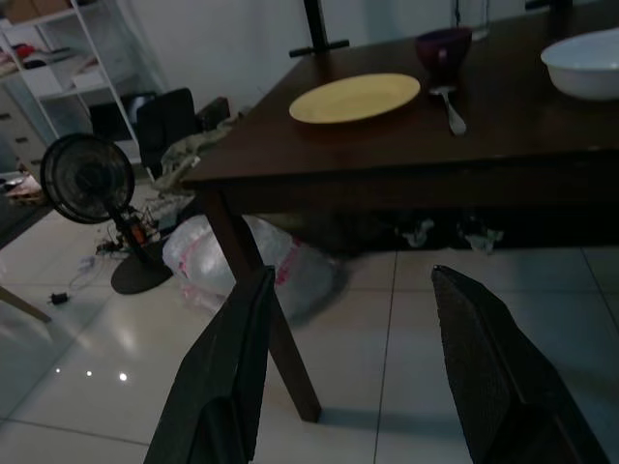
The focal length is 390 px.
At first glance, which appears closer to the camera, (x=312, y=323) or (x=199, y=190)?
(x=199, y=190)

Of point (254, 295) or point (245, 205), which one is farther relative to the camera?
point (245, 205)

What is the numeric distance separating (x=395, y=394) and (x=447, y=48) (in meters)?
0.774

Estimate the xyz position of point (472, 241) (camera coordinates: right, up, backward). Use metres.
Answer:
(0.545, -0.046, -1.315)

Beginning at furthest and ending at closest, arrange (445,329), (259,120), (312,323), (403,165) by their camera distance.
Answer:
(312,323) > (259,120) > (403,165) > (445,329)

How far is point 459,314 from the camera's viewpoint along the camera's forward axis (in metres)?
0.090

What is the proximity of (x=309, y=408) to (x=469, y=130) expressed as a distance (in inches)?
28.76

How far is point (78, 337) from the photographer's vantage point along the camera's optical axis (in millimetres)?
1467

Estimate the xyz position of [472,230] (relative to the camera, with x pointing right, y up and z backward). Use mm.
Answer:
(555, -10, -1340)

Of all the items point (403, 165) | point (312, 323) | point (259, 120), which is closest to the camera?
point (403, 165)

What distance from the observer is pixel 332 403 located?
99.0cm

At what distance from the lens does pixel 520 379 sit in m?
0.069

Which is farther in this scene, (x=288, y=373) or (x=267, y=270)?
(x=288, y=373)

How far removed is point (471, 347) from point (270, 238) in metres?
1.179

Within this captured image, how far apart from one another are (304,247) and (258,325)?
1242 millimetres

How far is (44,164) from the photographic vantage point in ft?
4.514

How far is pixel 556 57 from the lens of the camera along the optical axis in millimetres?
494

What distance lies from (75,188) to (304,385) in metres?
1.109

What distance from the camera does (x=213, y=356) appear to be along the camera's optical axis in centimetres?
7.5

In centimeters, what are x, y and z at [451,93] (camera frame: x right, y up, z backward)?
(20.8, 19.5, -57.5)

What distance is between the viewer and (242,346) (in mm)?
76

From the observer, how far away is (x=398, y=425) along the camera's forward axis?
0.909 meters

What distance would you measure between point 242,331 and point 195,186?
0.521 metres
